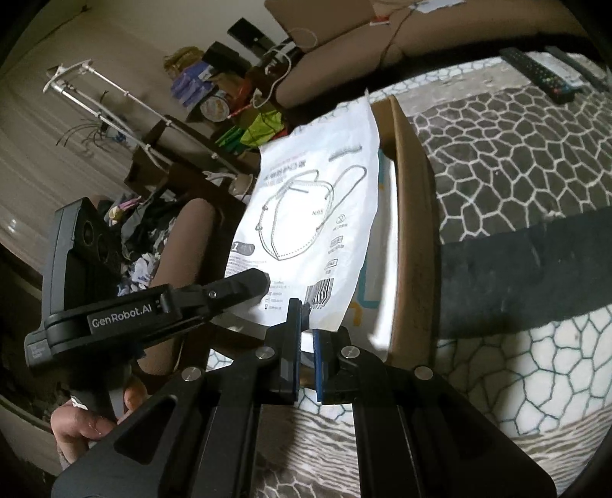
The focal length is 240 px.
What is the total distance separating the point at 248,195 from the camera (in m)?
1.165

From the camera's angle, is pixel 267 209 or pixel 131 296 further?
pixel 267 209

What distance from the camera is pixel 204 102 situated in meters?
1.350

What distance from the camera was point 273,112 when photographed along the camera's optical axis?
1.159 metres

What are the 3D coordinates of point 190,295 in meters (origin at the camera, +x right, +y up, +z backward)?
(-0.060, -0.025, -0.113)

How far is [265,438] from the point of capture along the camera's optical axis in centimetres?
22.2

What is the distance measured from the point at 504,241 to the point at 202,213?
90.8 centimetres

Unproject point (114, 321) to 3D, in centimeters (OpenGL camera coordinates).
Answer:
(-8.3, -3.2, -7.5)

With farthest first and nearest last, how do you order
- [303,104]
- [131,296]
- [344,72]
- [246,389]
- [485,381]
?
[303,104], [344,72], [485,381], [131,296], [246,389]

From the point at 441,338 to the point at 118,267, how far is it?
0.283 metres

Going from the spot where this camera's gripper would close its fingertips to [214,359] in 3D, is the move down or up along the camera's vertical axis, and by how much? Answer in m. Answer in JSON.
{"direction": "down", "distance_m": 0.160}

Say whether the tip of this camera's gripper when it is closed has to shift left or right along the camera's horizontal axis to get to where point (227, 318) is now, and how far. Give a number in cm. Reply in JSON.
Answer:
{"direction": "left", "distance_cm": 5.9}

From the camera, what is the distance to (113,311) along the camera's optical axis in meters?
0.075

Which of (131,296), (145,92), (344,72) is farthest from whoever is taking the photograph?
(145,92)

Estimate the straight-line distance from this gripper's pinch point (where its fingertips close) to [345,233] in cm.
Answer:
5.0

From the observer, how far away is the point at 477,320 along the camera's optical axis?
6.03 inches

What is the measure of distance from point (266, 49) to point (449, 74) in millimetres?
1528

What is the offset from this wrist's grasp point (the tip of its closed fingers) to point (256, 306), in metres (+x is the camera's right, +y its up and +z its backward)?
(-0.034, -0.004, -0.027)

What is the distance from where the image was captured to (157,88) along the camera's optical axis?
123.0 centimetres

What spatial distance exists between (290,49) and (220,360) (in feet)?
5.371

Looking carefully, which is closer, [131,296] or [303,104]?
[131,296]

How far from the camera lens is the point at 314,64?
82.2cm

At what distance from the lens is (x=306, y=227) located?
0.161 meters

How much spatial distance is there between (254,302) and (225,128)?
66.94 inches

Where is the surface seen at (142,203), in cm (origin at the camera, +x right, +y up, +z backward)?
(-71.1, 19.3, -84.9)

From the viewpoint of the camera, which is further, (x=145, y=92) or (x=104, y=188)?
(x=145, y=92)

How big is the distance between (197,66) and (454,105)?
1.770 metres
